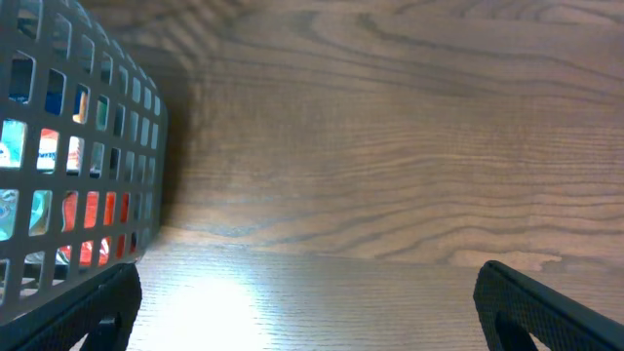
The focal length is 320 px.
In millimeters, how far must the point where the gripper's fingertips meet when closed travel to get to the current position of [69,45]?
212

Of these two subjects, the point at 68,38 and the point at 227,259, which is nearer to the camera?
the point at 68,38

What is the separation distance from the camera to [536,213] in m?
0.350

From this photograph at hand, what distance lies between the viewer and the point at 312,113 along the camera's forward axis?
37.2 centimetres

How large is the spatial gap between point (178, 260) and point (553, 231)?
424 millimetres

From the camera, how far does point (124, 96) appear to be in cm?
26.1

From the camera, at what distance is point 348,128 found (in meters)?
0.368

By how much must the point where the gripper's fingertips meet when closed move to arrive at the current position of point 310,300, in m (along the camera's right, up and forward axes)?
(0.002, -0.107, 0.259)

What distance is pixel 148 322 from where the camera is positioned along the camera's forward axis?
0.360 meters

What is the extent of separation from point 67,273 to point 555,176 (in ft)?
1.523

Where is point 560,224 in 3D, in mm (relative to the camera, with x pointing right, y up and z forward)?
(279, -56, 348)

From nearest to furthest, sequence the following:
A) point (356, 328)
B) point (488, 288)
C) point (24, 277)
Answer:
point (488, 288), point (24, 277), point (356, 328)

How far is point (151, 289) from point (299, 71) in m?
0.307

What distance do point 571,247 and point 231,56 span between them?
0.446 m

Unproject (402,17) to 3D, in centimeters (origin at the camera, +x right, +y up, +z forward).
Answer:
(11.1, 18.8, 37.6)

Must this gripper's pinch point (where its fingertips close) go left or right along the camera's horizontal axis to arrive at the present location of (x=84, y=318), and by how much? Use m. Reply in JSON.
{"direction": "left", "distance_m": 0.050}

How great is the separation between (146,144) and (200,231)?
0.116m

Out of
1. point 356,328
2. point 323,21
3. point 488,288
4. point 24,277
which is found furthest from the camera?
point 323,21

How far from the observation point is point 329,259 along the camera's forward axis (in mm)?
357

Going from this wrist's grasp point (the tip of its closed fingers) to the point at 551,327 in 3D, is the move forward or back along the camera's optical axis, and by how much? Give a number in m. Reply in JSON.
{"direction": "back", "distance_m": 0.030}

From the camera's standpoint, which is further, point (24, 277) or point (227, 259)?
point (227, 259)

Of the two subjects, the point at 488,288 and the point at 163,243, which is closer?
the point at 488,288

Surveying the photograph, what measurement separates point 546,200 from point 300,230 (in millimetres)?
278

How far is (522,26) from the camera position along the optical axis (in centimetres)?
36.8

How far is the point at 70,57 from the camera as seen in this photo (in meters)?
0.195

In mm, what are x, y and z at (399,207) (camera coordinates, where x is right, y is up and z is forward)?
(102, -38, 358)

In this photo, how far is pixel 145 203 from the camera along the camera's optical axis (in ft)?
1.049
